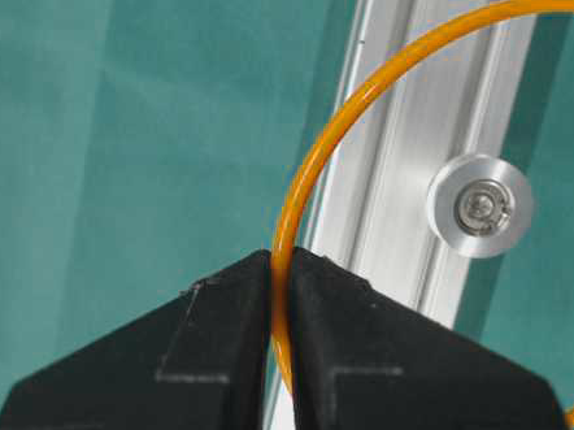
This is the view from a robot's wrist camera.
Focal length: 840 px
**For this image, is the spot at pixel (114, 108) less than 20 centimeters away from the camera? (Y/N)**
N

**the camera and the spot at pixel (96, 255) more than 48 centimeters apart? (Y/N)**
N

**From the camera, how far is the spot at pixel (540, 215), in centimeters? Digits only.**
34.5

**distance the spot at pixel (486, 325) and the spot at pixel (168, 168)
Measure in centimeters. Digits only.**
14.8

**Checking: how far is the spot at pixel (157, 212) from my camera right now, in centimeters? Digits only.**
33.2

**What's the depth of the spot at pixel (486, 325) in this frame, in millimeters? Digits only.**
355

